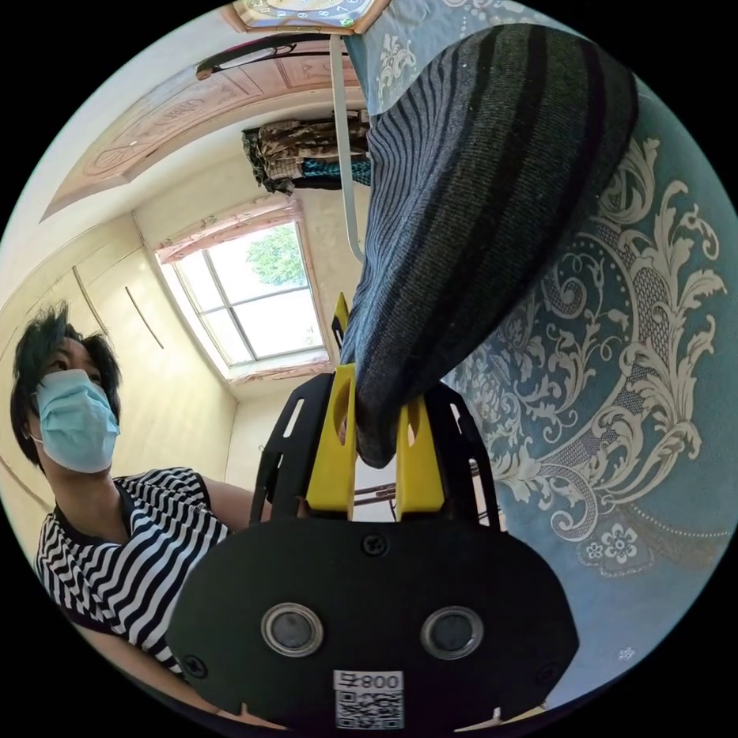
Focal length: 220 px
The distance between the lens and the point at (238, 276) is 2.44 meters.
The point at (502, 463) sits 0.21 meters from the camera.
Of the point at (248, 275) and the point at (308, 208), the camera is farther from the point at (248, 275).
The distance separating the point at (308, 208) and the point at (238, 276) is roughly 1.27 meters.
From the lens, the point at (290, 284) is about 2.65 meters away.
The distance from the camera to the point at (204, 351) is 2.91 meters.
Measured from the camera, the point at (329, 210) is 1.94 meters away.
